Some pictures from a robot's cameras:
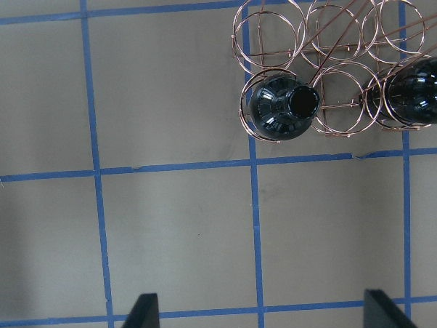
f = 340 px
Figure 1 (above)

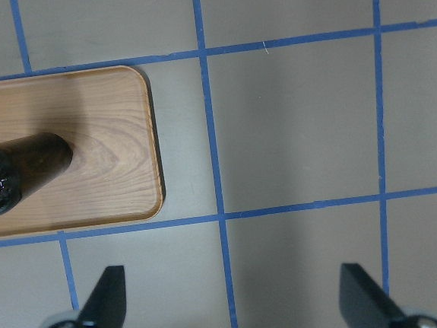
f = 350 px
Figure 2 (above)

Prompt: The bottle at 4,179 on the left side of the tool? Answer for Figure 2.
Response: yes

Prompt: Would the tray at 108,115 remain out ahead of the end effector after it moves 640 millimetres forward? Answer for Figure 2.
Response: no

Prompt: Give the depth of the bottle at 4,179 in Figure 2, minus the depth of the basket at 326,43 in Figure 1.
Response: -157 millimetres

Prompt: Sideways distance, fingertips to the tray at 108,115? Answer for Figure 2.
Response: left: 144 millimetres

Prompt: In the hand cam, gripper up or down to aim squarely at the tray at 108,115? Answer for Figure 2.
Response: up

